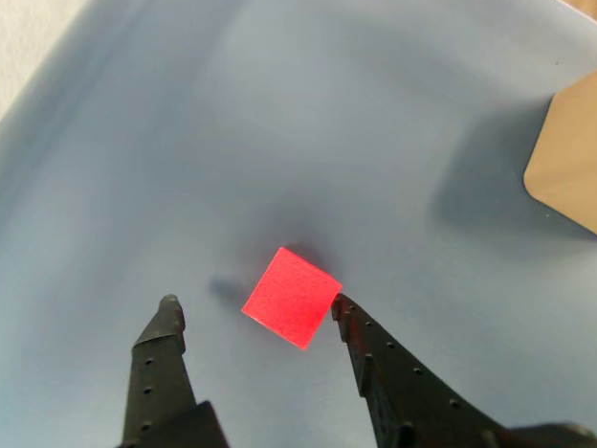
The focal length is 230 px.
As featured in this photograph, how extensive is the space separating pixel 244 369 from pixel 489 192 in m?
0.19

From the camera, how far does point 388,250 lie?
0.486 feet

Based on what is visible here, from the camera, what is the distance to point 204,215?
0.445 ft

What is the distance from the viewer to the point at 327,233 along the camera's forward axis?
0.472ft

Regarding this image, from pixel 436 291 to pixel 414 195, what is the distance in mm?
62

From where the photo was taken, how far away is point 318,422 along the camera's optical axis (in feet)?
0.46

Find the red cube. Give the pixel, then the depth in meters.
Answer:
(292, 296), 0.116 meters

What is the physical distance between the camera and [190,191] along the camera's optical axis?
5.32 inches

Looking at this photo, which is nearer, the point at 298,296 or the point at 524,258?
the point at 298,296

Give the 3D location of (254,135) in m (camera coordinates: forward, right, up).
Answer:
(0.140, -0.027, 0.053)

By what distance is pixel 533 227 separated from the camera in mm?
161

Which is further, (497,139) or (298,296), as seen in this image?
(497,139)

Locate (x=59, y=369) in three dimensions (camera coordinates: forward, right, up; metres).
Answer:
(0.123, -0.132, -0.080)

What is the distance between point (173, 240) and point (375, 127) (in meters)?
0.14

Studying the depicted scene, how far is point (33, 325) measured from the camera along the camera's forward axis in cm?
12.1

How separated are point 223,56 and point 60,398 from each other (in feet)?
0.71

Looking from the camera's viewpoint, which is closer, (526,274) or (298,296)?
(298,296)

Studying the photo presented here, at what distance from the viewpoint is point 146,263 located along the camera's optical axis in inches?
5.16
